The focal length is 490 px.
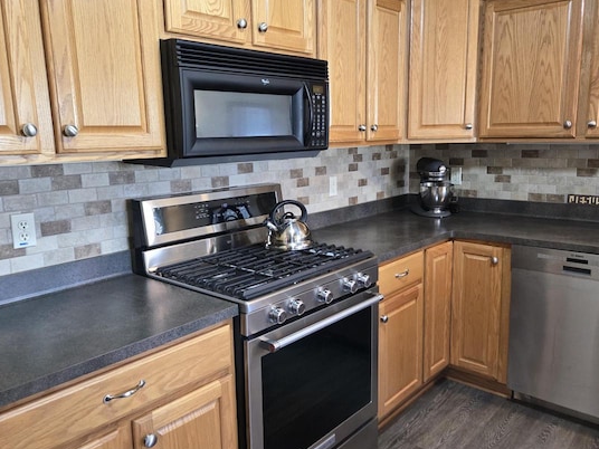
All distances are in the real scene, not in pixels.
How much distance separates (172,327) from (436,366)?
5.49 ft

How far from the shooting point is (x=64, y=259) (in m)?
1.68

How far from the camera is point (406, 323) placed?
227 centimetres

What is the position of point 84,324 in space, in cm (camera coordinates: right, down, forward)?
(-58, 27, 137)

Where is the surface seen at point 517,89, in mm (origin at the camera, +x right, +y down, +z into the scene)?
(1106, -681, 2437)

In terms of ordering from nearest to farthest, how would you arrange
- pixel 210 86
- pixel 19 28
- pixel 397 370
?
1. pixel 19 28
2. pixel 210 86
3. pixel 397 370

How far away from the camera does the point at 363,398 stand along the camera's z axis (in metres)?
2.01

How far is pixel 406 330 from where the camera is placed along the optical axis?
2.28 metres

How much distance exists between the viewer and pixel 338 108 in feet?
7.10

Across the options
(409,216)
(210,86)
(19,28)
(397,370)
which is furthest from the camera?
(409,216)

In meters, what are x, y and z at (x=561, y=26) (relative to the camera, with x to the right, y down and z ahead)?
(1.24, -0.94, 2.26)

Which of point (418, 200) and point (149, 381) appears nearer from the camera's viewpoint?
point (149, 381)

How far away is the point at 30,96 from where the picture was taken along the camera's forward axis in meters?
1.27

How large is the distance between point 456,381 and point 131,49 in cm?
231

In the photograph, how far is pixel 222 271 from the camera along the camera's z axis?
1.75 meters

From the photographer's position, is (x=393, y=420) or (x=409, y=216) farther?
(x=409, y=216)

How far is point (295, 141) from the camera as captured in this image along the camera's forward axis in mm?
1918

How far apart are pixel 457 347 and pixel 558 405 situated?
1.73ft

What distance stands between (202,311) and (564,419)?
1.93m

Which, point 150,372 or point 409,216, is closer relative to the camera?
point 150,372

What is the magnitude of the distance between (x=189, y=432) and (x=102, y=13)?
1.19 metres

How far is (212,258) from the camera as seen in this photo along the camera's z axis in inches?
76.7

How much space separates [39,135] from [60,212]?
0.42 m
